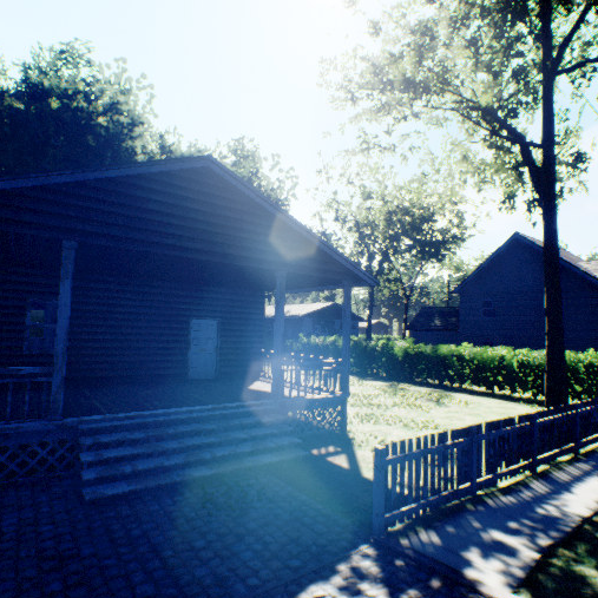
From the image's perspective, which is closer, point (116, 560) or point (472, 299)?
point (116, 560)

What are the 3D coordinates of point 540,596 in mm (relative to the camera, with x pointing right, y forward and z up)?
(2657, 4228, -3279)

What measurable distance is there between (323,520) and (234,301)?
394 inches

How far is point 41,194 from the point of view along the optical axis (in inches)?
272

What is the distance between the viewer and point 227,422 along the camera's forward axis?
847 cm

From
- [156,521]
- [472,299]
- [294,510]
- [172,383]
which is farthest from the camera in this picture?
[472,299]

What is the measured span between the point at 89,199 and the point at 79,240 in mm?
836

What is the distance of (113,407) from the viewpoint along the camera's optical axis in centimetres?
857

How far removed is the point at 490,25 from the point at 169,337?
18.0 m

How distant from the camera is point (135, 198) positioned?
793 cm

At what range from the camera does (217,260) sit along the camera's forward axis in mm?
9026

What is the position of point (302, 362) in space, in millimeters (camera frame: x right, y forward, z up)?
(82, 10506, -1781)

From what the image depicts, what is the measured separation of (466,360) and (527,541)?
16.4 meters

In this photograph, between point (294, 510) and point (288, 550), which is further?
point (294, 510)

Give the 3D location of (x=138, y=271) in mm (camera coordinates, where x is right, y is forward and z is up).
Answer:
(-4817, 11156, 804)

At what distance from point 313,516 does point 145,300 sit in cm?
936

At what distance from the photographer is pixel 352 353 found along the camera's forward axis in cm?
2746

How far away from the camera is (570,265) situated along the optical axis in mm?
27584

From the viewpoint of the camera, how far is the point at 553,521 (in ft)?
19.6

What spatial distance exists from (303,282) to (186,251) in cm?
473

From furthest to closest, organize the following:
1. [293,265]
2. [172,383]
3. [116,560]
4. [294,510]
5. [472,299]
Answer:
[472,299], [172,383], [293,265], [294,510], [116,560]

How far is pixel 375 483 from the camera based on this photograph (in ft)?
17.7

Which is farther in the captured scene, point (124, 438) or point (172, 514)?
point (124, 438)
